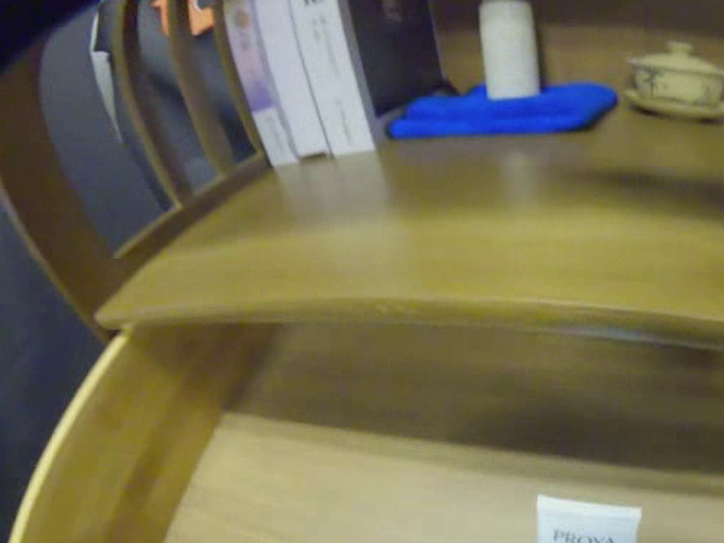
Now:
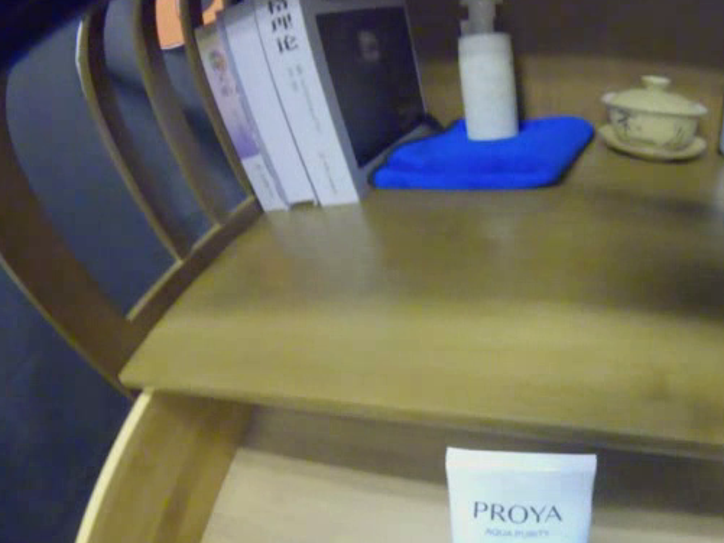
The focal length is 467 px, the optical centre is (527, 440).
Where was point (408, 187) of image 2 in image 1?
[427, 135]
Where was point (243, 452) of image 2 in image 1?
[230, 417]
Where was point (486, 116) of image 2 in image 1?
[508, 75]
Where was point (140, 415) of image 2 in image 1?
[114, 357]
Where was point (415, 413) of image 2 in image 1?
[433, 311]
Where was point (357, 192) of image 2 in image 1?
[373, 141]
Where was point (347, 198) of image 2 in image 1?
[362, 146]
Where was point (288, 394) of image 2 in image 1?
[277, 305]
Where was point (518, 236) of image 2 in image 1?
[549, 166]
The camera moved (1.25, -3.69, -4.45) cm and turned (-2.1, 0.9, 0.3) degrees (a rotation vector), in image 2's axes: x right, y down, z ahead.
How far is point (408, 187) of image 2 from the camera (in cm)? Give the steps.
Same point in image 1: (427, 135)
Lens distortion: too large to triangulate
Depth: about 28.1 cm
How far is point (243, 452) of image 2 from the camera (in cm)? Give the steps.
Same point in image 1: (230, 417)
Lens distortion: too large to triangulate
Depth: about 30.6 cm
